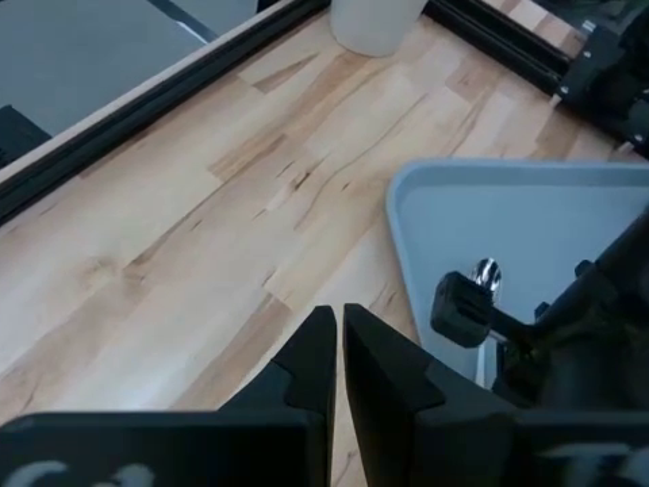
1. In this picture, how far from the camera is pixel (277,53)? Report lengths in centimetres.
52.0 cm
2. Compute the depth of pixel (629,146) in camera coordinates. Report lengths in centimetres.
59.0 cm
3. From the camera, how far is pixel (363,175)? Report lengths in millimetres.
463 mm
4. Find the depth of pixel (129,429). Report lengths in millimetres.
34 mm
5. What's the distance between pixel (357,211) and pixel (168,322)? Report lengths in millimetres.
208 mm
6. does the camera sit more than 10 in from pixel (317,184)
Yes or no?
yes
